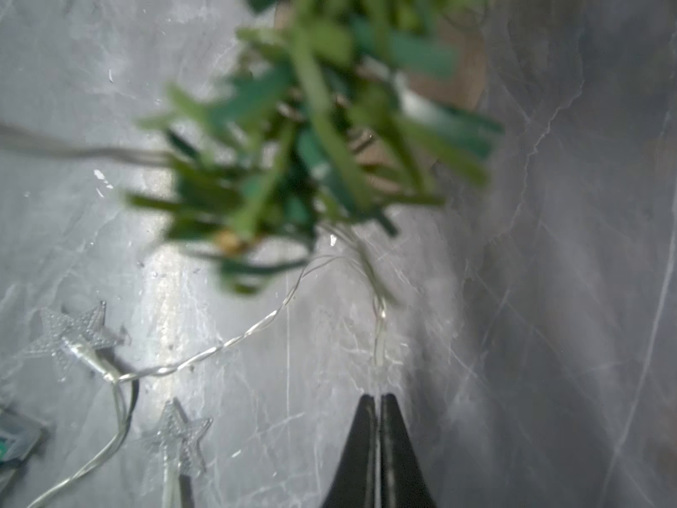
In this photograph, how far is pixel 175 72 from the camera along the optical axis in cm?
16.5

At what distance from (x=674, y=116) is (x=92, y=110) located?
0.389 metres

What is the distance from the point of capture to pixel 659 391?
0.492 ft

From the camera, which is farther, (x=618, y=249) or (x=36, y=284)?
(x=618, y=249)

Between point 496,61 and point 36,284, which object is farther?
point 496,61

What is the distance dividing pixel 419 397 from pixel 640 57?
0.986 ft

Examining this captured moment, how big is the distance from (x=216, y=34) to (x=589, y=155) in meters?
0.250

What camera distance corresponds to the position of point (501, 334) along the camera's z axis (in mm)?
151

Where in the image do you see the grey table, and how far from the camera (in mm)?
(565, 264), 161 mm

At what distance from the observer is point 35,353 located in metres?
0.136

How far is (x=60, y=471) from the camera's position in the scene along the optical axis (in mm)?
129

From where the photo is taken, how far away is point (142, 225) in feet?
0.489

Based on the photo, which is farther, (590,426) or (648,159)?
(648,159)

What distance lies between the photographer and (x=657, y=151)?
18.3 centimetres

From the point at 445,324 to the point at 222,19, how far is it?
0.686 ft

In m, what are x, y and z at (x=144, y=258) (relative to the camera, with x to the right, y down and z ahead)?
(-0.091, 0.002, 0.146)

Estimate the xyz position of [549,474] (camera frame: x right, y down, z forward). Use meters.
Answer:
(0.110, 0.107, 0.138)

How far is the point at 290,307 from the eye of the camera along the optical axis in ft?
0.480
